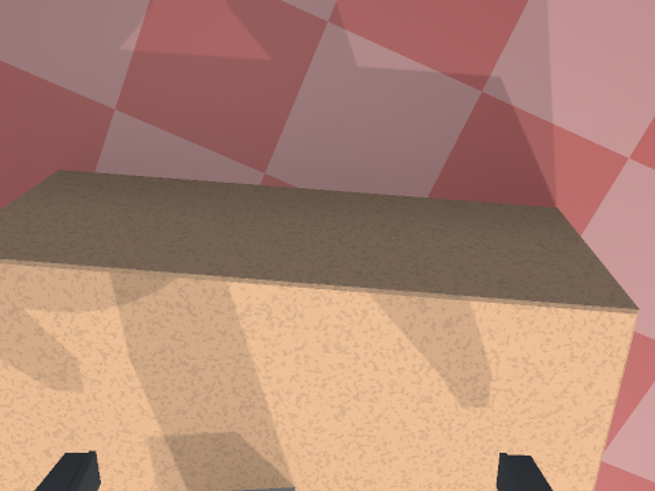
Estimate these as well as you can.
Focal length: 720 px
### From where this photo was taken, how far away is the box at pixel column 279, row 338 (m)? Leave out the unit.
0.160

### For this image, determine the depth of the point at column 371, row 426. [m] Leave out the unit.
0.168

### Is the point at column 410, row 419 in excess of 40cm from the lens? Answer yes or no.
no

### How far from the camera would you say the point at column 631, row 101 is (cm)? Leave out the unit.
20.8

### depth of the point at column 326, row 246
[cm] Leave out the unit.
17.7

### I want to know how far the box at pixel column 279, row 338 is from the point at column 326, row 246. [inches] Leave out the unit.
1.1

